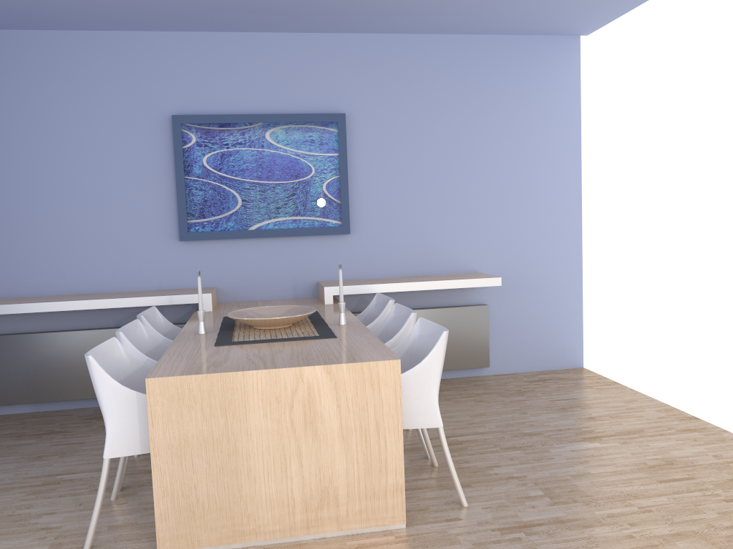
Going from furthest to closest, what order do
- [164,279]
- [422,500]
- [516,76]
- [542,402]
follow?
[516,76]
[164,279]
[542,402]
[422,500]

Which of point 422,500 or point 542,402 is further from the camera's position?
point 542,402

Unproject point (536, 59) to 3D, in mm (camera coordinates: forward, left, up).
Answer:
(5021, -1345, 1701)

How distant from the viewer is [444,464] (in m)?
3.33

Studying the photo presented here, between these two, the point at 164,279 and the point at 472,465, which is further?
the point at 164,279

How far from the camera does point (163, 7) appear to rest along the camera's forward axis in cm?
405

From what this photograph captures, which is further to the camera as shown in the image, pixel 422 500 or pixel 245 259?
pixel 245 259

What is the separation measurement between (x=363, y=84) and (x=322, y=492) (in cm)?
323

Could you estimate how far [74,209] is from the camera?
454 cm

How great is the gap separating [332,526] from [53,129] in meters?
3.47

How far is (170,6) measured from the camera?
405cm

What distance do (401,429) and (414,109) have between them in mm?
2979

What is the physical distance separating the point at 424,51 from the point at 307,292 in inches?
81.1

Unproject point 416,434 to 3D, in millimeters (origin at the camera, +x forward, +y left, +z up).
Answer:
(3808, -303, -960)

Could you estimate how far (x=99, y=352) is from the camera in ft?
9.34

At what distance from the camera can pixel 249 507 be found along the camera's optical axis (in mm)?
2540

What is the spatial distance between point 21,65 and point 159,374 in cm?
309

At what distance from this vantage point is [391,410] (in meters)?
2.61

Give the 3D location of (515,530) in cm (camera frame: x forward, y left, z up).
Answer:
(261, -61, -105)

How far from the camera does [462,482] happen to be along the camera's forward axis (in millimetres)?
3095

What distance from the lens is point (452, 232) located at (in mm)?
5014

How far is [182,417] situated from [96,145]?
111 inches

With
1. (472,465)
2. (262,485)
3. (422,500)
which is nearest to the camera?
(262,485)
